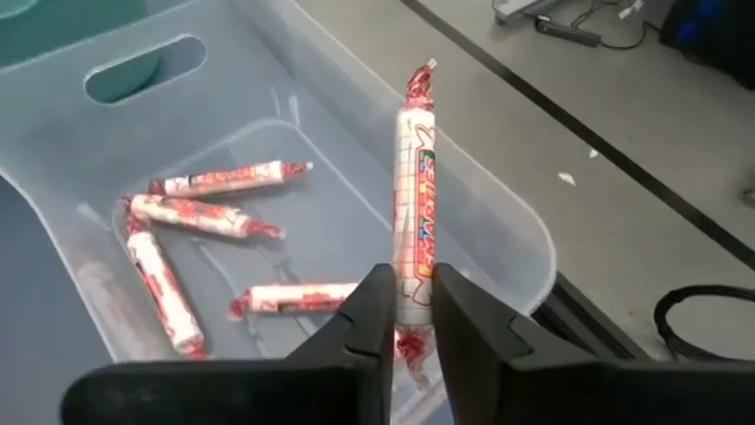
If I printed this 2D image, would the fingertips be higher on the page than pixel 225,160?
No.
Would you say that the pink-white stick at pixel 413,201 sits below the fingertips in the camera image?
No.
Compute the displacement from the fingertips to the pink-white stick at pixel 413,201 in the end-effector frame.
0.1 centimeters to the left, 2.2 centimeters up and 0.5 centimeters forward in the hand's frame.
